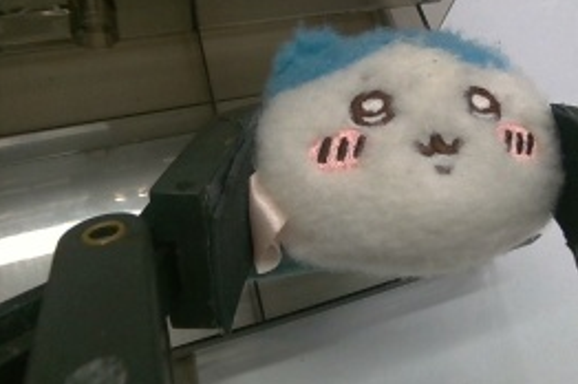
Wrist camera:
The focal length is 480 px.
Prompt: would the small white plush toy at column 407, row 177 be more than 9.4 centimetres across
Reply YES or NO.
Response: NO.

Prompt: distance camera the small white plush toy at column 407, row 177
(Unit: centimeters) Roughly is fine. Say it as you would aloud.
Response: Seven centimetres.

